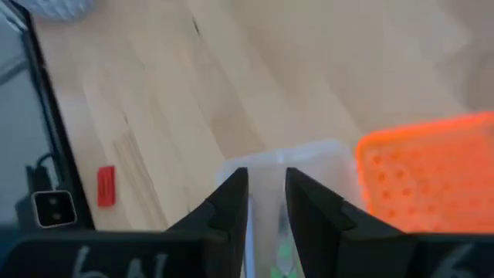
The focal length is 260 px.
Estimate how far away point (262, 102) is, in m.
0.289
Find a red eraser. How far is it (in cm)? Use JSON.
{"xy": [106, 199], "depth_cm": 31.1}
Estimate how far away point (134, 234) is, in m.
0.038
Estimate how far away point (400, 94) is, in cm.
25.6
